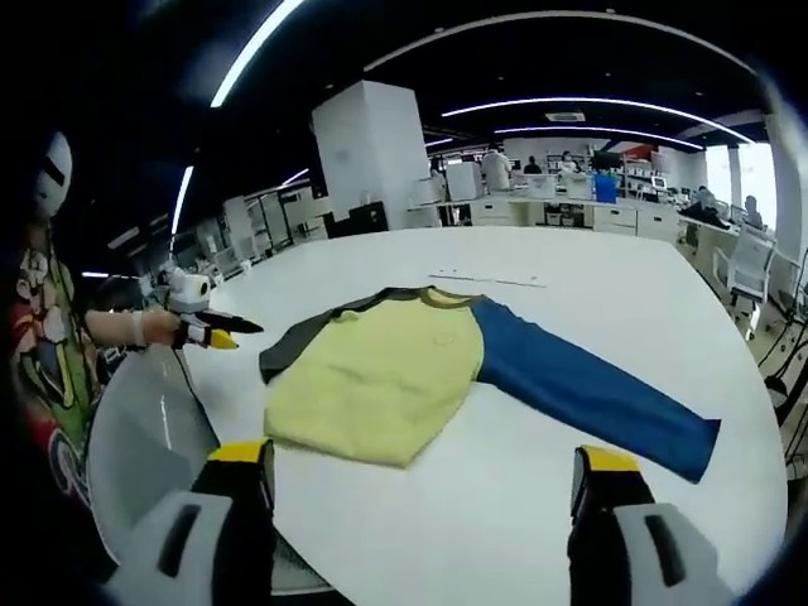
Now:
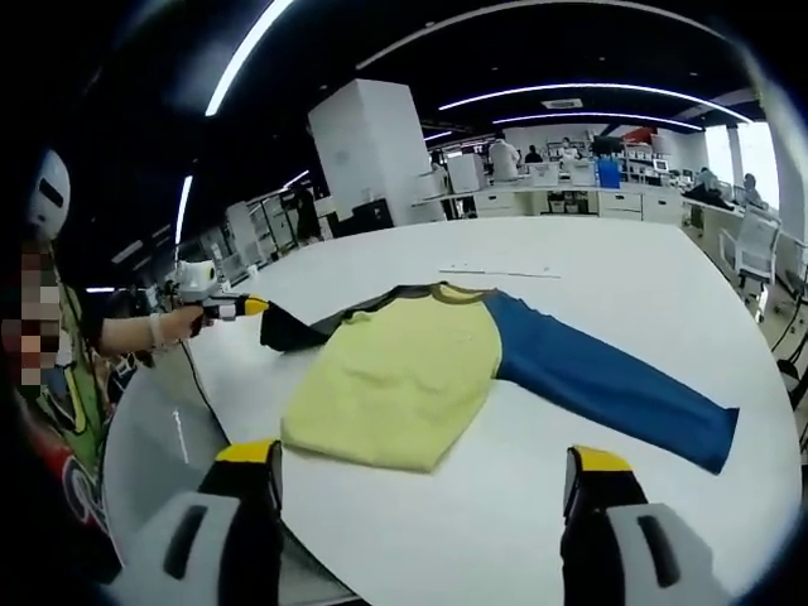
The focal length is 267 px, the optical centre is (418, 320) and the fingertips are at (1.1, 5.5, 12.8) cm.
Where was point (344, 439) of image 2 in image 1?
[325, 432]
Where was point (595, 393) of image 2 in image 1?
[574, 399]
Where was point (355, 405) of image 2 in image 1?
[338, 401]
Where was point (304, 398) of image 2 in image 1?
[289, 391]
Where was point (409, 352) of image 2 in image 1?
[394, 352]
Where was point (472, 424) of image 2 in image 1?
[450, 424]
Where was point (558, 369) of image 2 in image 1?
[539, 375]
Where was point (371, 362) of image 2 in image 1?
[357, 360]
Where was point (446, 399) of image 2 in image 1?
[426, 399]
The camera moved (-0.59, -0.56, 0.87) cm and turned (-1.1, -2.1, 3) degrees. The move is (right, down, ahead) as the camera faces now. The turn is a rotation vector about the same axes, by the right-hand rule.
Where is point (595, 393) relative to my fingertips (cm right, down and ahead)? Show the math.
Same point in image 1: (574, 399)
Lens distortion: too large to triangulate
Depth by eye ≈ 22.5 cm
Right of the camera ≈ 18.3 cm
Down from the camera ≈ 7.6 cm
From the fingertips = (right, down, depth) - fingertips = (18.3, 7.6, 22.5) - (1.1, 5.5, 12.8) = (17.2, 2.1, 9.7) cm
Is that point where the fingertips would close? no
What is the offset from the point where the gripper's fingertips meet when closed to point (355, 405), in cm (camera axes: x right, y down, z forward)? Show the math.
Same point in image 1: (338, 401)
Lens distortion: small
Without the rotation = (338, 401) rotated by (1.1, 2.1, -3) degrees = (353, 398)
Parallax in y = 398 - 405 = -7 px, too small to triangulate
Depth by eye ≈ 30.1 cm
Right of the camera ≈ -7.6 cm
Down from the camera ≈ 10.2 cm
From the fingertips = (right, down, depth) - fingertips = (-7.6, 10.2, 30.1) - (1.1, 5.5, 12.8) = (-8.7, 4.7, 17.3) cm
Is that point where the fingertips would close? no
